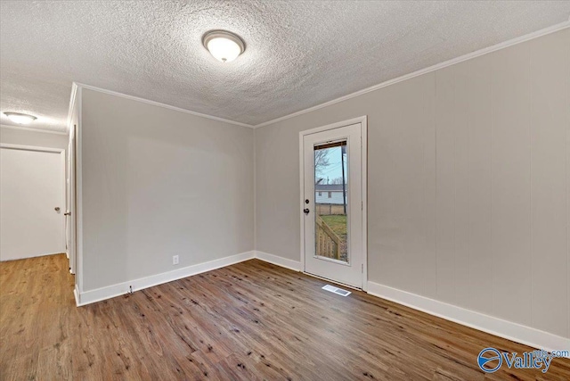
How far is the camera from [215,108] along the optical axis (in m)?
3.39

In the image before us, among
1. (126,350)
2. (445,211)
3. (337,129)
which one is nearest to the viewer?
(126,350)

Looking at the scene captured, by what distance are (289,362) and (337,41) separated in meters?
2.49

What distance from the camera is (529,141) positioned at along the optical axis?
1.86 metres

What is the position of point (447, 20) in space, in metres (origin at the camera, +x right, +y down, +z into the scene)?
(1.15, -1.20, 1.65)

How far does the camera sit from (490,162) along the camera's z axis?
202 centimetres

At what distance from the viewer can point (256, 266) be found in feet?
12.5

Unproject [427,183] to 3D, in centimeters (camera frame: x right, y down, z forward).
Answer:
(145, -7, 236)

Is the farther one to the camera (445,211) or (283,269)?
(283,269)

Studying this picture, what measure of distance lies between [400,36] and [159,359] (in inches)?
121

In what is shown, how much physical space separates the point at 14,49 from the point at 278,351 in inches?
128

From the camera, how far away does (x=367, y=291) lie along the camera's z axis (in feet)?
9.13

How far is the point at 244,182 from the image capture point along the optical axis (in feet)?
13.7

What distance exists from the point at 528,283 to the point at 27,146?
7.34 meters

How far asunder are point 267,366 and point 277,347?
207 millimetres

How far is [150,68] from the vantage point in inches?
89.2

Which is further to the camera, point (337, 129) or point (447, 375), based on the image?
point (337, 129)

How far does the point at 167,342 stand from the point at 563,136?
347 cm

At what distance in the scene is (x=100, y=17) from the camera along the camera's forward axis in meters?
1.59

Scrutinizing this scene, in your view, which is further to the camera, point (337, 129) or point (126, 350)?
point (337, 129)

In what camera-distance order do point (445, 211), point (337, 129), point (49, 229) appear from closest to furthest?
point (445, 211)
point (337, 129)
point (49, 229)

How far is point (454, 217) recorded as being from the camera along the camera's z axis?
2.20m

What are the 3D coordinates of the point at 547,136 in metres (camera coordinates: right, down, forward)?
(2.01, -0.41, 1.79)
